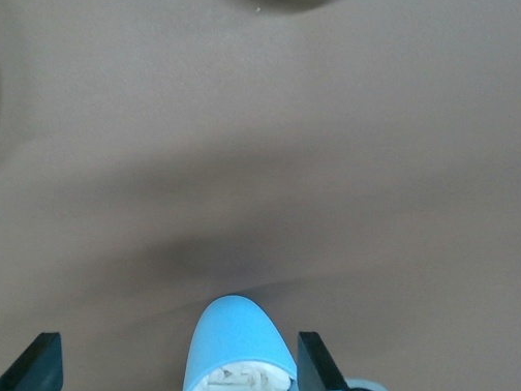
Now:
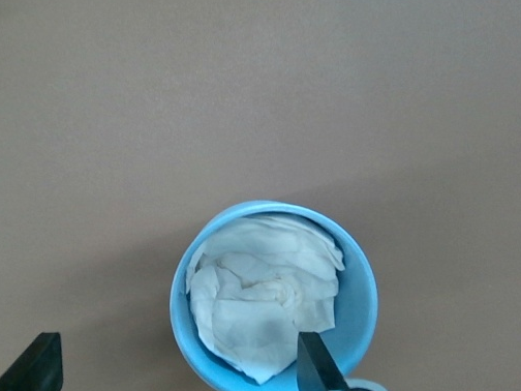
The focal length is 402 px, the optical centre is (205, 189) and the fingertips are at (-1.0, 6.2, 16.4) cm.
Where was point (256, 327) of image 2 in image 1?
out of view
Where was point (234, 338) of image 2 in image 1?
out of view
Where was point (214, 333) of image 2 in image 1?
out of view
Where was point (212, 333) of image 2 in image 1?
out of view
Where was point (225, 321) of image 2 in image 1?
out of view
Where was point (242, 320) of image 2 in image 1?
out of view
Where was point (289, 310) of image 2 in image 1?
[256, 390]
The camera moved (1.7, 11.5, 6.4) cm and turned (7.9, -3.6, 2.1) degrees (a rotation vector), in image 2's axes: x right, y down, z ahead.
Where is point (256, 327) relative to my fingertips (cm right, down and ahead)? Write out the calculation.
Same point in image 1: out of view, so can't triangulate
Estimated depth ≈ 17.7 cm
Right of the camera = (x - centre x) · depth / focal length = (256 - 205) · 17.7 / 402 = 2.2 cm
Down from the camera = (y - centre y) · depth / focal length = (327 - 189) · 17.7 / 402 = 6.1 cm
From the fingertips = (right, down, depth) - fingertips = (2.2, 6.1, 17.7) - (-1.0, 6.2, 16.4) = (3.2, -0.1, 1.3) cm
Is that point where the fingertips would close? maybe
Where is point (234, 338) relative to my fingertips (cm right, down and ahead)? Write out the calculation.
Same point in image 1: out of view, so can't triangulate
Estimated depth ≈ 17.4 cm
Right of the camera = (x - centre x) · depth / focal length = (234 - 205) · 17.4 / 402 = 1.3 cm
Down from the camera = (y - centre y) · depth / focal length = (338 - 189) · 17.4 / 402 = 6.4 cm
From the fingertips = (right, down, depth) - fingertips = (1.3, 6.4, 17.4) - (-1.0, 6.2, 16.4) = (2.3, 0.2, 1.0) cm
Is that point where the fingertips would close? maybe
